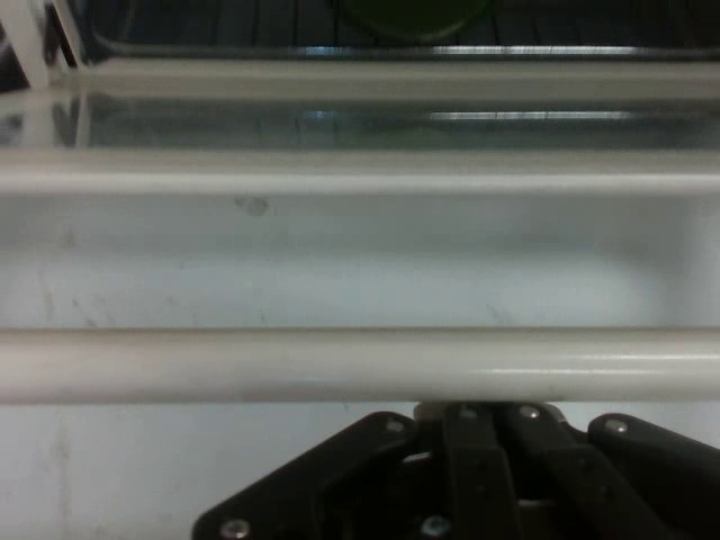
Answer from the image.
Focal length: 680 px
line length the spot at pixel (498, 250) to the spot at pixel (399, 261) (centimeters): 5
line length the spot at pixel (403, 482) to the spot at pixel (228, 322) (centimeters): 22
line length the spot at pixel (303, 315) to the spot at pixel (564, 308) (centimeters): 13
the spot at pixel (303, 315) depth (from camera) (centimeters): 34
